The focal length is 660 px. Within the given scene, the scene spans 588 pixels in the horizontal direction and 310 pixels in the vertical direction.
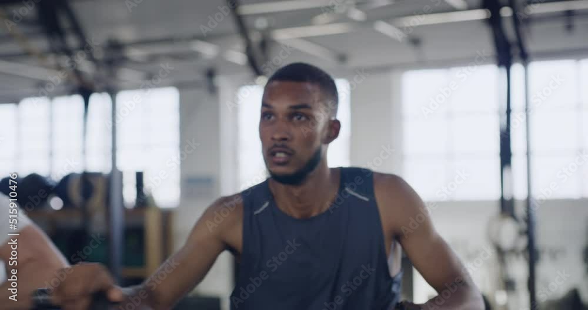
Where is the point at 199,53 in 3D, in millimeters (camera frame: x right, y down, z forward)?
(-1082, -1160, 7605)

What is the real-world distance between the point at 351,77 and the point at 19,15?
164 inches

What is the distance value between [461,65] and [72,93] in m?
4.44

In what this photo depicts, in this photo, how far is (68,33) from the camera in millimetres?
7598

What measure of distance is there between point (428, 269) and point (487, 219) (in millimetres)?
6746

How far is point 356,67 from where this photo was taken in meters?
8.55

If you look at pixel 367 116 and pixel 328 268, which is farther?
pixel 367 116

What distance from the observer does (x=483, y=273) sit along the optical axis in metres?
7.88

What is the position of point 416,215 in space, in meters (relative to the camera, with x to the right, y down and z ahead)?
(0.33, 0.16, 1.77)

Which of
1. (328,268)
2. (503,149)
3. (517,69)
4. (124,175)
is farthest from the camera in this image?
(124,175)

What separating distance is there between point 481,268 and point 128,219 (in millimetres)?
4567

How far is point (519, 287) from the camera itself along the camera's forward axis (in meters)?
7.45

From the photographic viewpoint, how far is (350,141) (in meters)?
8.78

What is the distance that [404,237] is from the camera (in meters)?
1.77

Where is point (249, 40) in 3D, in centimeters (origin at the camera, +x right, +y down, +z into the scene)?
(-35, -91, 527)

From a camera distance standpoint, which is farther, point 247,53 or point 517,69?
point 517,69

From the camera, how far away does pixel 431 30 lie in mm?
7359

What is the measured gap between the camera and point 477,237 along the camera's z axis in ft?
26.6

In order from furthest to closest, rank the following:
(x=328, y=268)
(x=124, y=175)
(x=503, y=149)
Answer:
(x=124, y=175) > (x=503, y=149) > (x=328, y=268)

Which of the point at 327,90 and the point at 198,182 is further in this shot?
the point at 198,182

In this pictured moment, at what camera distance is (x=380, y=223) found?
69.4 inches

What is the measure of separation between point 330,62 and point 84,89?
3.98 meters

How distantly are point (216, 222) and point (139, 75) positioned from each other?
7.89m
